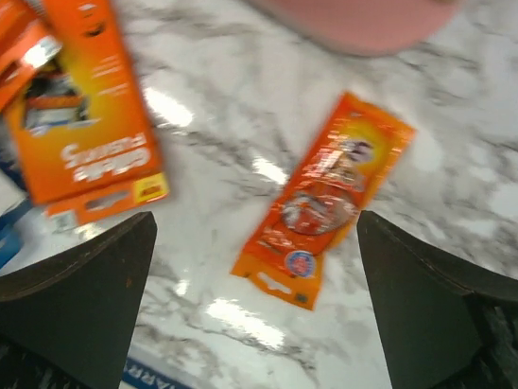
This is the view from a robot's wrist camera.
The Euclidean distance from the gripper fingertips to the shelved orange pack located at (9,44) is 24.0 cm.
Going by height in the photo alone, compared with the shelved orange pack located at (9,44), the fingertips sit lower.
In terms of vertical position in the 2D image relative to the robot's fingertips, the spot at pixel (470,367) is further down.
